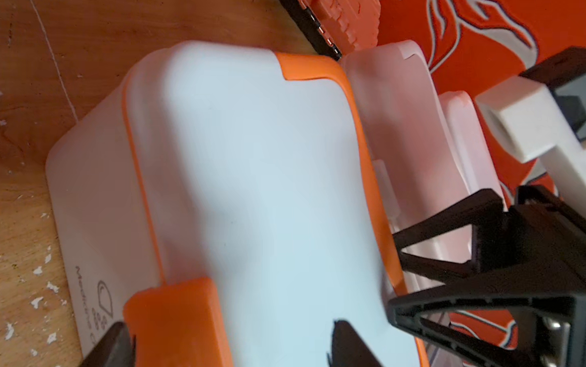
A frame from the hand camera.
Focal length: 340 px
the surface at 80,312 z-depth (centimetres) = 19
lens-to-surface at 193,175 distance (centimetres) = 12
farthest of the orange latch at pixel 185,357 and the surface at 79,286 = surface at 79,286
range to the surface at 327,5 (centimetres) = 45
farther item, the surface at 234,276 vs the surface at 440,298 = surface at 440,298
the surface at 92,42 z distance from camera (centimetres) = 24
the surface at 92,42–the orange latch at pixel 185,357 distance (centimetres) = 24
